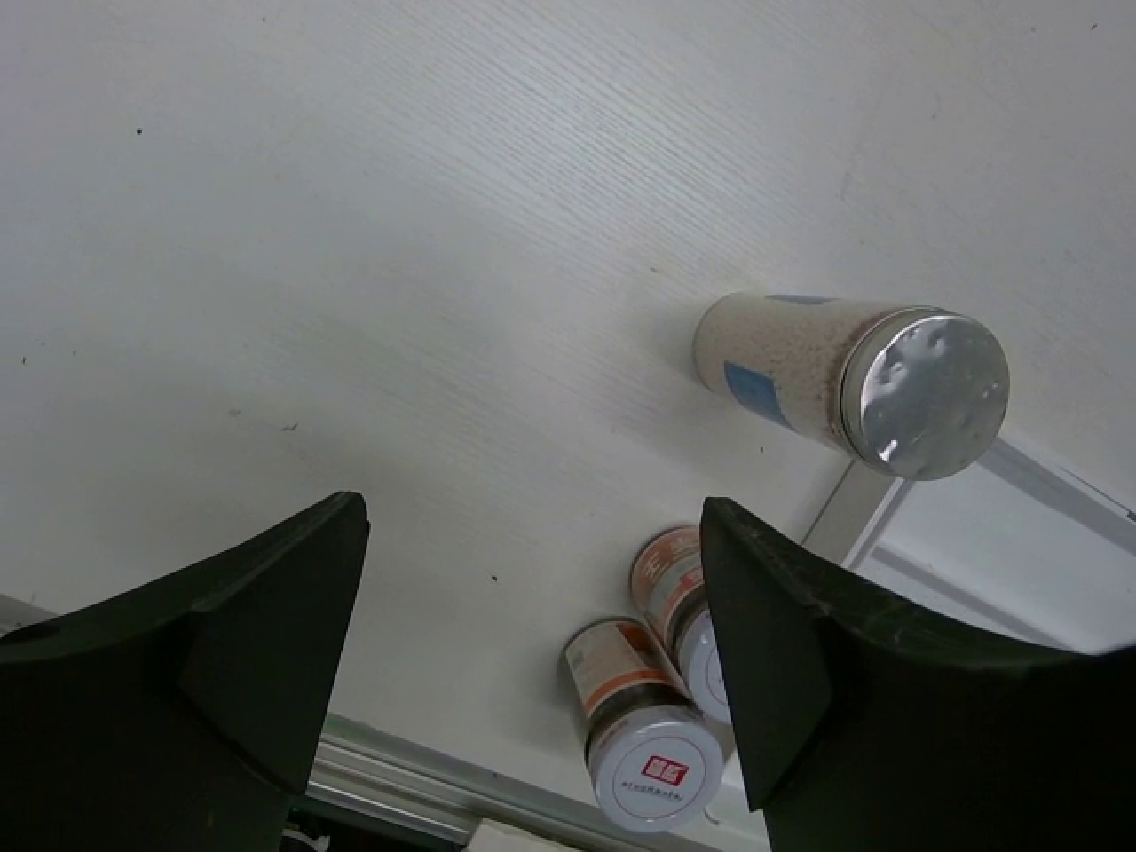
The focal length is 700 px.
the jar near (900,386) observed depth = 226 mm
the jar near (900,386) span across = 54 mm
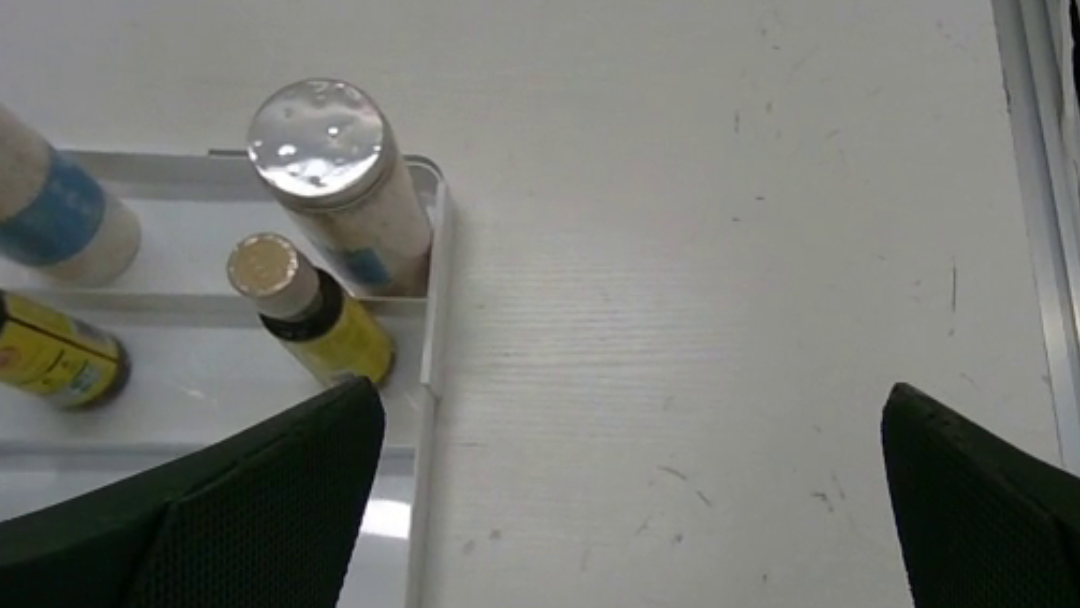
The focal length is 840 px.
the jar near (323,145) observed depth = 350 mm
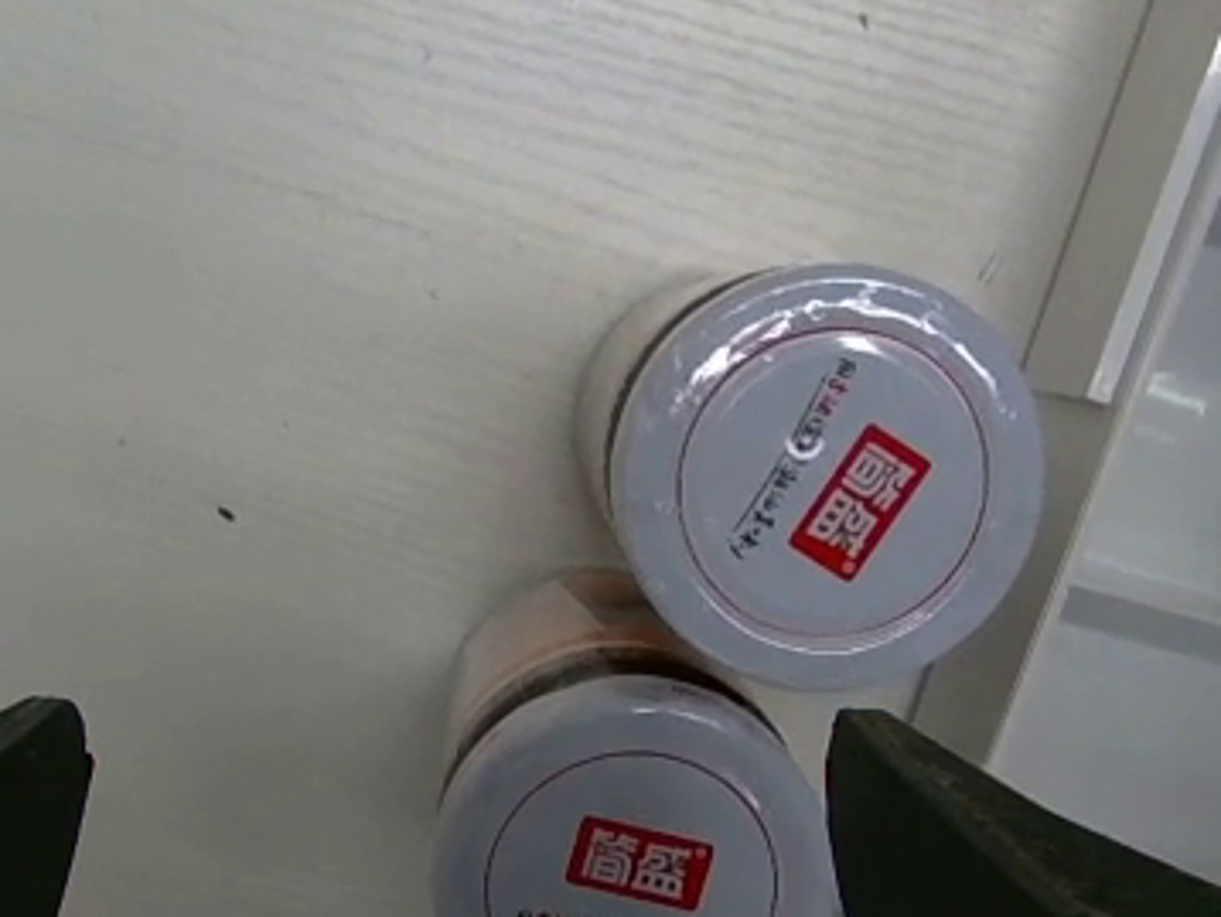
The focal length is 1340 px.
the jar near (813,451) observed depth = 188 mm
